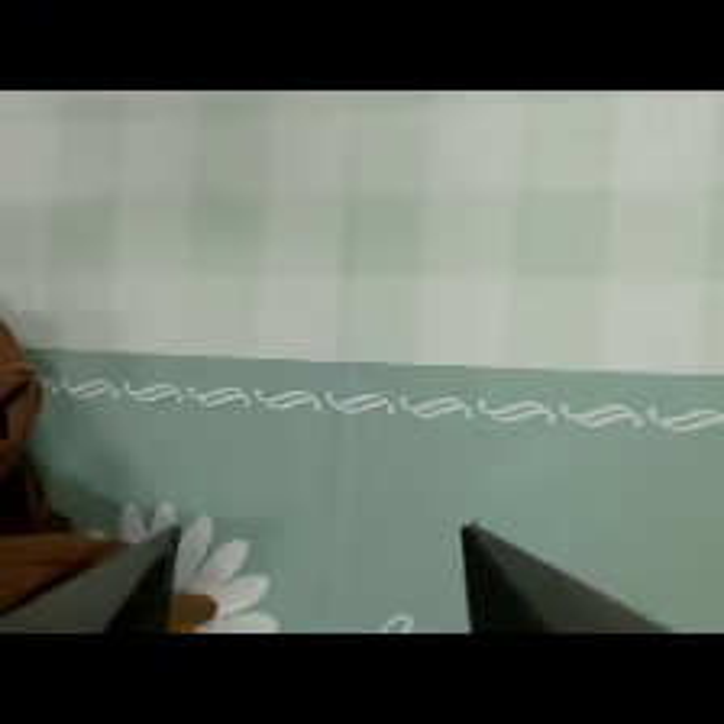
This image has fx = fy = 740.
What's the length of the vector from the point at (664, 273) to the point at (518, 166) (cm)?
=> 8.0
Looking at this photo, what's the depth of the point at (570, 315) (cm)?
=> 32.9
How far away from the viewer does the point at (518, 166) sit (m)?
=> 0.338
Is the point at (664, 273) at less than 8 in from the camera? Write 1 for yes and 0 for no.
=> 0
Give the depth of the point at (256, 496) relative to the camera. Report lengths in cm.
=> 36.0
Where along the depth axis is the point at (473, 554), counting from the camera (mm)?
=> 185
